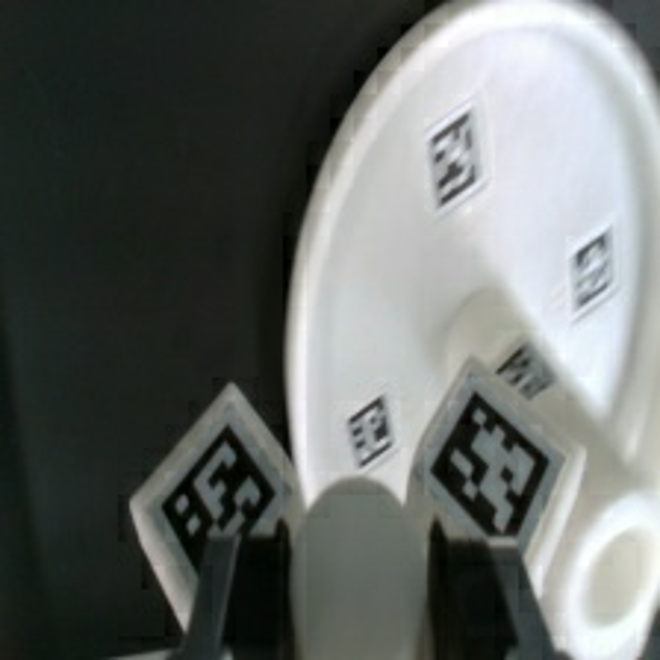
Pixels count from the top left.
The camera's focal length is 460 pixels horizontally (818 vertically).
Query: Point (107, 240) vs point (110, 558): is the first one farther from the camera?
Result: no
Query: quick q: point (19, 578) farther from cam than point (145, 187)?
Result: yes
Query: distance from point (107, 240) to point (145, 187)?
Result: The actual distance between point (107, 240) and point (145, 187) is close to 2.1 cm.
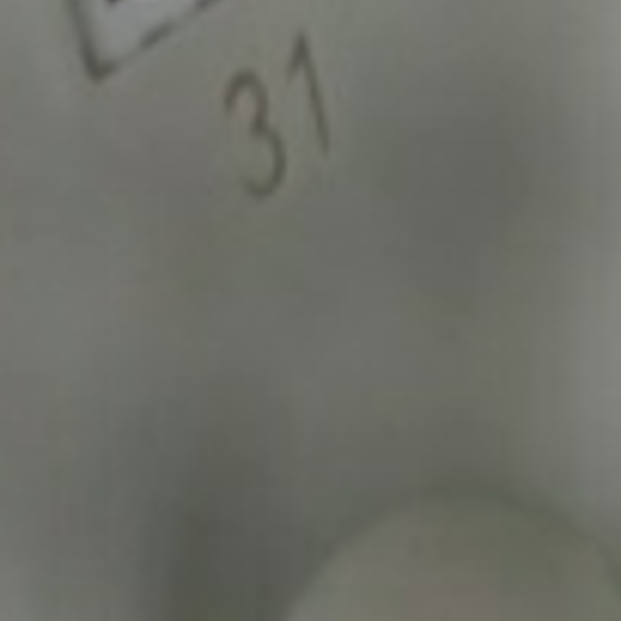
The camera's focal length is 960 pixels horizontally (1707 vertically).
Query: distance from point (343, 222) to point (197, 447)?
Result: The actual distance between point (343, 222) and point (197, 447) is close to 1.8 cm.
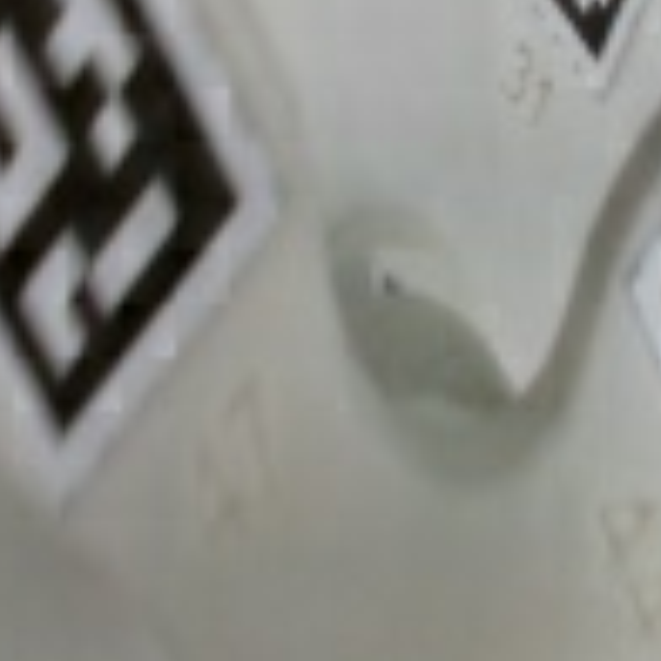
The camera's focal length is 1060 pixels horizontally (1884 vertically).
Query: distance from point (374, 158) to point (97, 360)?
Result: The actual distance between point (374, 158) and point (97, 360) is close to 11.2 cm.
